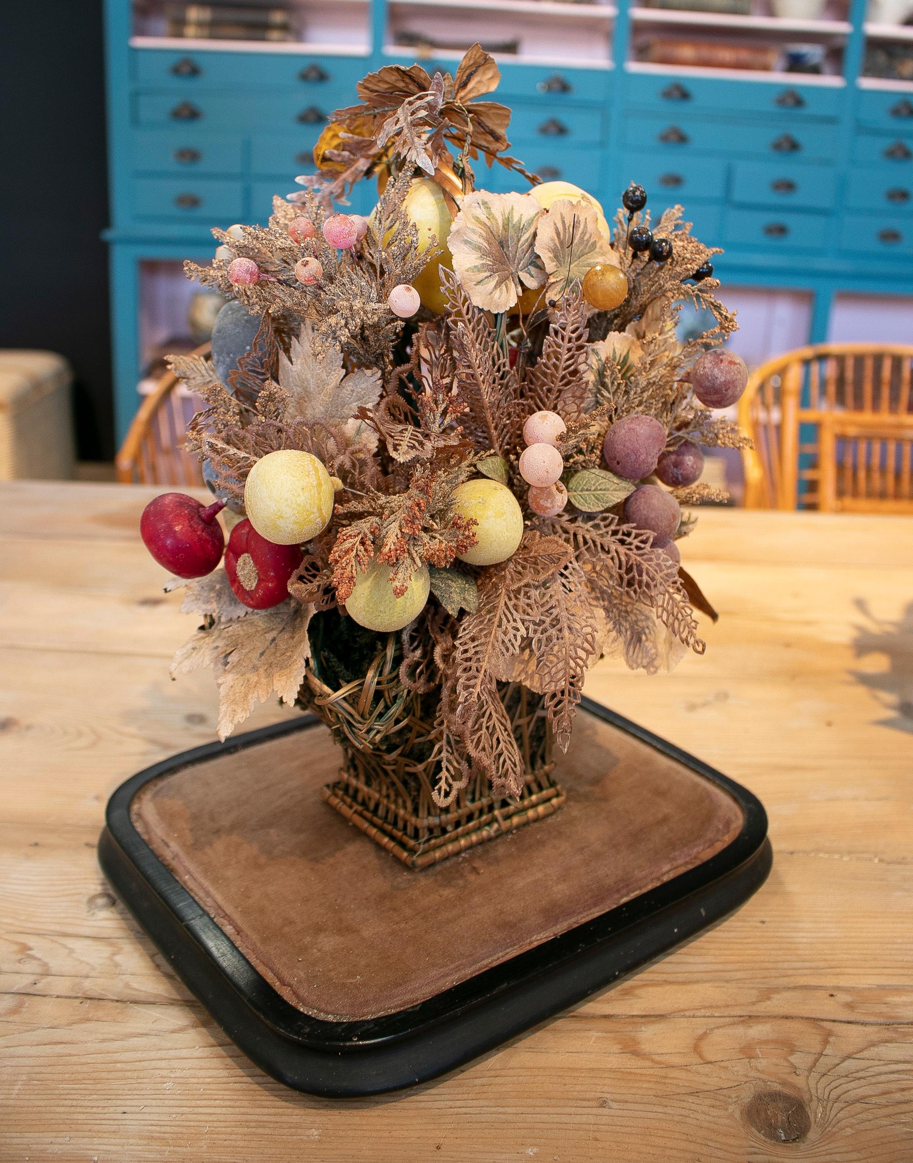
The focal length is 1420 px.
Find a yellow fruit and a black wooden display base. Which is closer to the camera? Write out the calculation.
Yellow fruit: at (289, 497), depth ≈ 61.5 cm
Black wooden display base: at (406, 933), depth ≈ 71.7 cm
Compare the depths: 61.5 < 71.7
Closer to the camera: yellow fruit
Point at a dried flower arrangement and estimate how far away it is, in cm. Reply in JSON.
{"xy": [444, 447], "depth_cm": 64.9}
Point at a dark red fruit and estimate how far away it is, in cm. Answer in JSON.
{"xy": [258, 566], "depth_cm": 67.5}
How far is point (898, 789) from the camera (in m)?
0.915
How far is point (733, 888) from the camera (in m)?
0.778
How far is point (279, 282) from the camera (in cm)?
67.7
